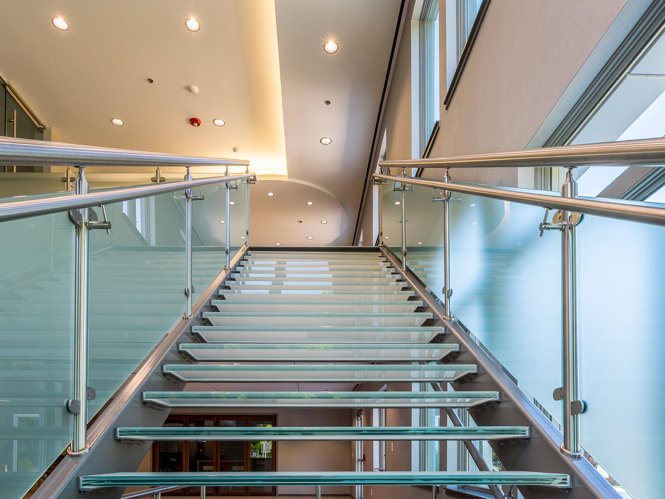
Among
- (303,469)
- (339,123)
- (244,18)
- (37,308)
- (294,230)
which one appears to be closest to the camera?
(37,308)

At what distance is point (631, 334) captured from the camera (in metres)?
1.41

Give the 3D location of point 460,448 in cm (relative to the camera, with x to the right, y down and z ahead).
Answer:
(95, 149, 438)

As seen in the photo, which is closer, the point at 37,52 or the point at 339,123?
the point at 37,52

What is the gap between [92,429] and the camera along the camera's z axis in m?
1.87

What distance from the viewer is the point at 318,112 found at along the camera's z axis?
8.90 metres

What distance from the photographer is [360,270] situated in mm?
4932

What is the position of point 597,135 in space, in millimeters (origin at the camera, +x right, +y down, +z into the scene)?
(1145, -493, 2545)

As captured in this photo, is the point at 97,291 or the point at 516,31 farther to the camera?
the point at 516,31

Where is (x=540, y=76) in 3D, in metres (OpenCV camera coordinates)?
(0.95, -0.78, 2.67)

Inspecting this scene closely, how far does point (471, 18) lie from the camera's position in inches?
172

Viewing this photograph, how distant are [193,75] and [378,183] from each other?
11.9ft

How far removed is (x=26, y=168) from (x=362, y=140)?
5.42m

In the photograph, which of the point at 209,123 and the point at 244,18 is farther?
the point at 209,123

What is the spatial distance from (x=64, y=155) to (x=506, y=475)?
4.67 ft

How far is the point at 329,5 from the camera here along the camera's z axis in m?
6.32

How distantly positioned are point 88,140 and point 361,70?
18.0 feet

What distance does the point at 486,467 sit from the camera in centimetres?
236

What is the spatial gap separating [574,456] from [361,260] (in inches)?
155

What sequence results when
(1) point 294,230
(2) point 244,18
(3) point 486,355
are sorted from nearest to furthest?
(3) point 486,355 → (2) point 244,18 → (1) point 294,230

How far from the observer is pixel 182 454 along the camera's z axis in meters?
14.1

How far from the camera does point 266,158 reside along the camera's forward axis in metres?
11.5

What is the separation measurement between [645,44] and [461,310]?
1.44 m
